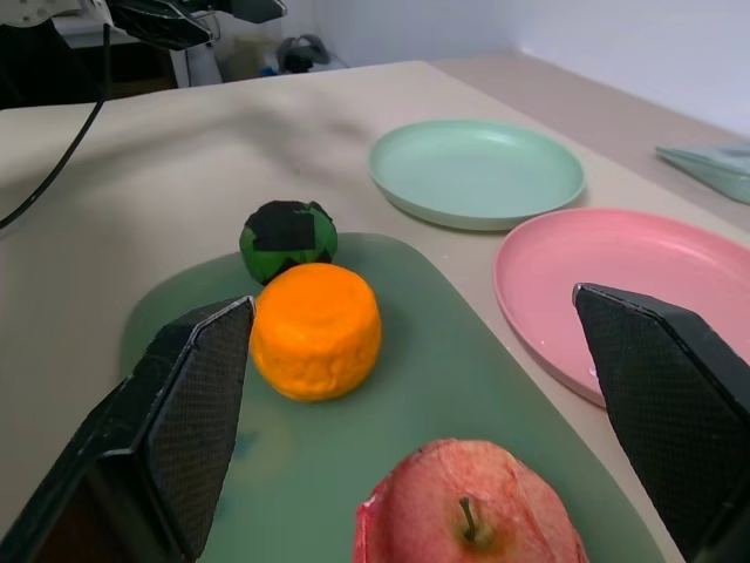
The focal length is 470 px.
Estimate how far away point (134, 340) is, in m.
0.278
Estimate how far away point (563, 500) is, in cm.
20.2
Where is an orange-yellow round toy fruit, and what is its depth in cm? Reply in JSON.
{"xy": [316, 327], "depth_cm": 21.3}
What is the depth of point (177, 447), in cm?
6.4
